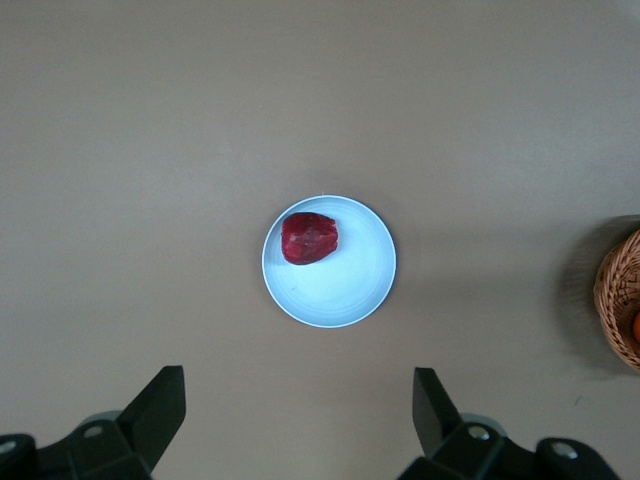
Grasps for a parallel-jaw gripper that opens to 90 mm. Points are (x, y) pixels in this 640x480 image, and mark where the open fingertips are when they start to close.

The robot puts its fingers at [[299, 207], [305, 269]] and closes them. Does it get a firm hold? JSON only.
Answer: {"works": true}

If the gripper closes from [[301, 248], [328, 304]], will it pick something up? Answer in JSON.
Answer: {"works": false, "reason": "finger_hits_object"}

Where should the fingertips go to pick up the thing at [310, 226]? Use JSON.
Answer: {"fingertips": [[280, 217], [334, 256]]}

